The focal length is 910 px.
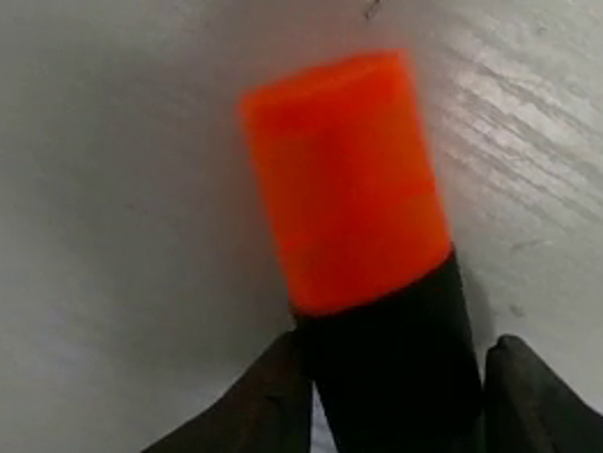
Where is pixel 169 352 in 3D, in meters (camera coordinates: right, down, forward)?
(-0.021, 0.021, 0.152)

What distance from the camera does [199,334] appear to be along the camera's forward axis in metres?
0.151

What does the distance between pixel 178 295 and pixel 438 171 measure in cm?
4.6

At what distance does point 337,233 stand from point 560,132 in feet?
0.138

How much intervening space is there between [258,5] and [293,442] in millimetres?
62

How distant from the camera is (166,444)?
0.101 metres

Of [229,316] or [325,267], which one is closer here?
[325,267]

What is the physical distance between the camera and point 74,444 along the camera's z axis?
0.157 m

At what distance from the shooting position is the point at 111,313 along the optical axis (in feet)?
0.489

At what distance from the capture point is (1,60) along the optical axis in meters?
0.136

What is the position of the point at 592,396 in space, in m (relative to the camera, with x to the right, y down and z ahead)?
(0.052, 0.030, 0.157)

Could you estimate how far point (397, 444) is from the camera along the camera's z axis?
0.136m

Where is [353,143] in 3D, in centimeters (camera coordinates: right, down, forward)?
(0.7, -1.1, 12.3)

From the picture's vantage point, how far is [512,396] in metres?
0.113

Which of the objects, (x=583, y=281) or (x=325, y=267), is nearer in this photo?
(x=325, y=267)

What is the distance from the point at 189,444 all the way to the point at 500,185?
69mm

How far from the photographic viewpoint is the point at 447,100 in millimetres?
139

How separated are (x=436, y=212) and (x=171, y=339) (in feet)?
0.161

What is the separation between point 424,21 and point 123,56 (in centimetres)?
4.5

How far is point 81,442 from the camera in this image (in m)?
0.157
